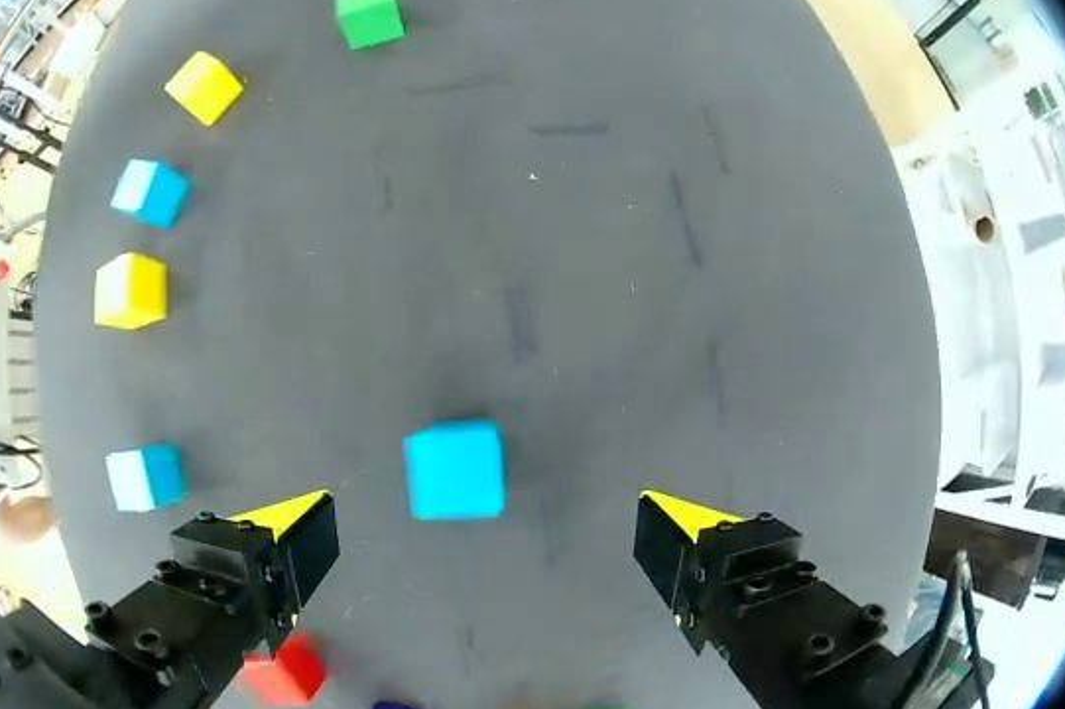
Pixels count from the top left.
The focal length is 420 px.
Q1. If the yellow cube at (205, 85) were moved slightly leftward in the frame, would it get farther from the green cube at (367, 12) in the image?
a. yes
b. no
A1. a. yes

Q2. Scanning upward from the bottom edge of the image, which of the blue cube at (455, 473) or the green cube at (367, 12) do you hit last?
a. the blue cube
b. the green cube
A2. b. the green cube

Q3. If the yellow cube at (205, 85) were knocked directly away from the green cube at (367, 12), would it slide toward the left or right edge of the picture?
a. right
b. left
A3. b. left

